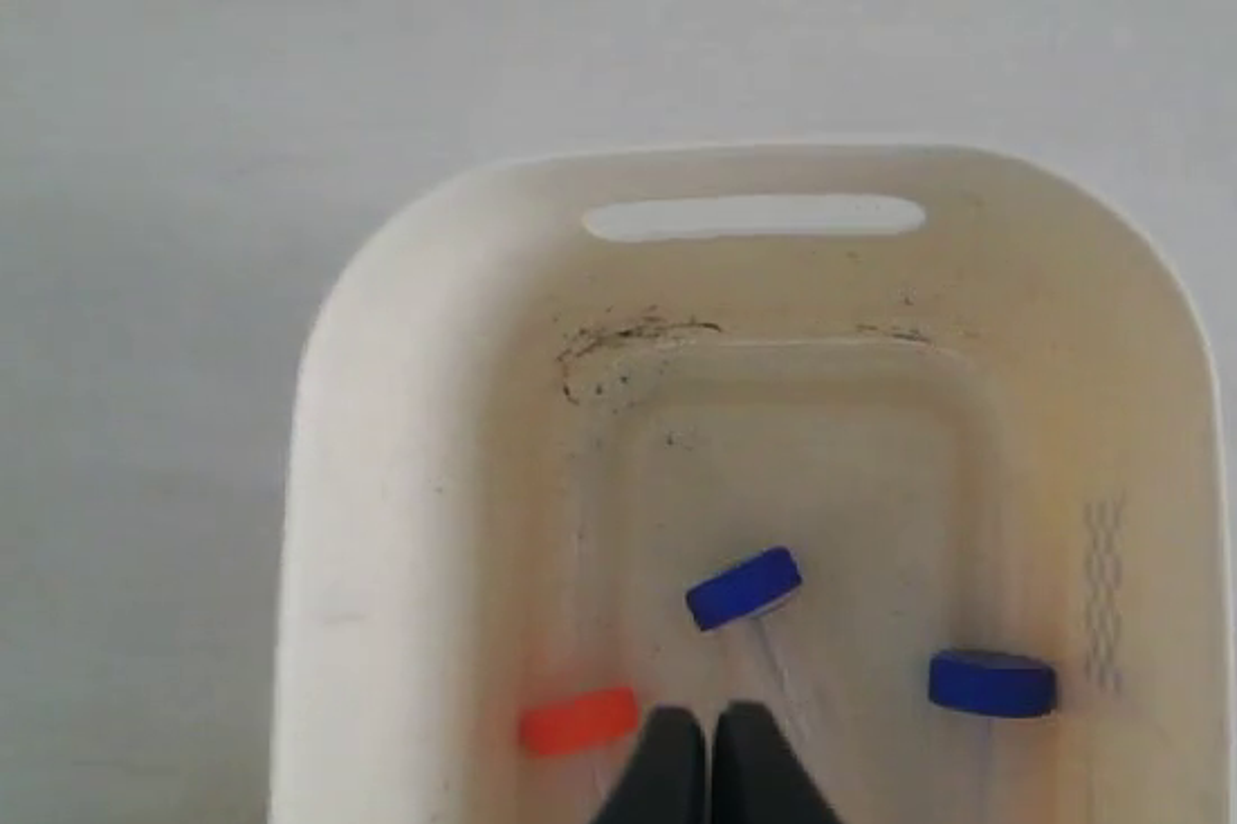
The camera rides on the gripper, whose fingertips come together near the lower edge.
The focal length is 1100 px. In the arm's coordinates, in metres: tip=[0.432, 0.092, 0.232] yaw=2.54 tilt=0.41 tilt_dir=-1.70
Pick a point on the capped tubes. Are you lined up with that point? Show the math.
Capped tubes: pixel (744, 589)
Going straight down, the gripper lands at: (841, 602)
Gap right in the image ≈ -0.026 m
Gap up in the image ≈ 0.005 m
Image right, in the arm's axes = (cos(yaw), sin(yaw)) = (cos(2.54), sin(2.54)) = (-0.824, 0.566)
Image up, in the arm's axes = (-sin(yaw), cos(yaw)) = (-0.566, -0.824)
Move = gap right × image right + gap up × image up = -0.026 × (-0.824, 0.566) + 0.005 × (-0.566, -0.824) = (0.019, -0.019) m
New position = tip + move = (0.432, 0.092) + (0.019, -0.019) = (0.451, 0.073) m
Length of the move = √(0.019² + (-0.019)²) = 0.027 m
Lined up (within 0.02 m)? 0.027 ≥ 0.02, so no
